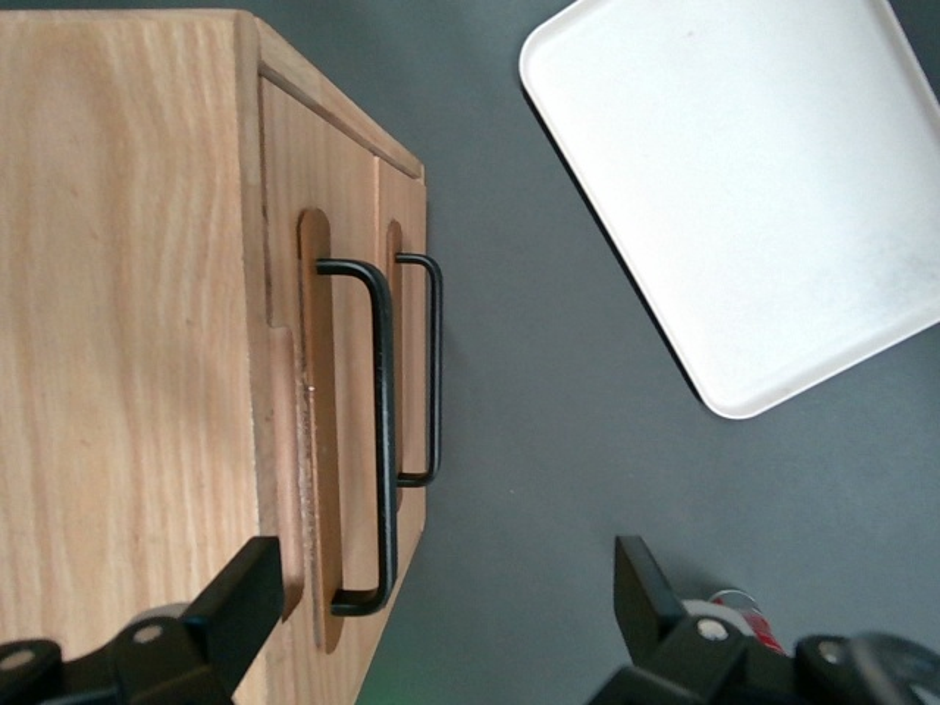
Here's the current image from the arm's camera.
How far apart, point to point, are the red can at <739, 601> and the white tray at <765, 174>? 39.2cm
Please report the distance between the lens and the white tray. 47.5cm
